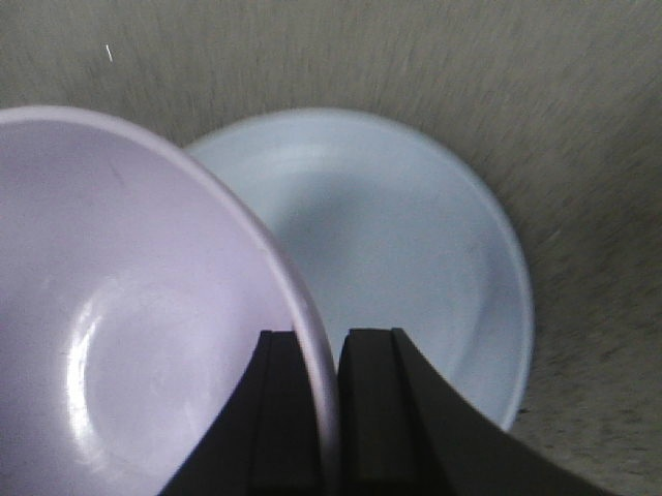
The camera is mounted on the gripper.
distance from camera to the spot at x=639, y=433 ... 22.0 centimetres.
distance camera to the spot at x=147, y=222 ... 14.2 centimetres.
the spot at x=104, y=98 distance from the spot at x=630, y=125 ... 33.3 centimetres.
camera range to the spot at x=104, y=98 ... 36.3 centimetres.
